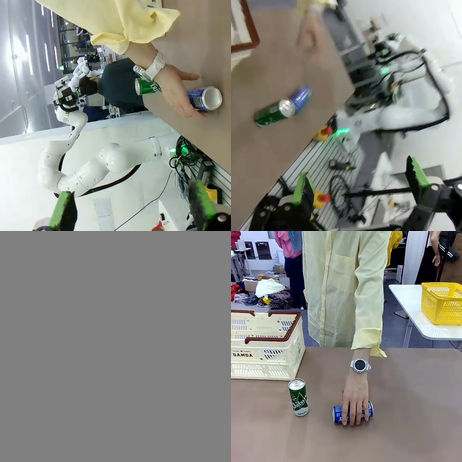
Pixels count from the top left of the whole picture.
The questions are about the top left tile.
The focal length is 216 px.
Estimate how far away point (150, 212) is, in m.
2.329
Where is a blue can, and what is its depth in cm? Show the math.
Location: (206, 98)
Endpoints: (203, 87), (207, 111)
Size in the image = √((207 − 203)² + (111 − 87)²) = 24 px
Real size ≈ 5.3 cm
Distance from the camera = focal length × real size ÷ size in the image = 216 × 5.3 ÷ 24 = 47.7 cm
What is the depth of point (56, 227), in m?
0.103
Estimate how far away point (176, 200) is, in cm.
118.7
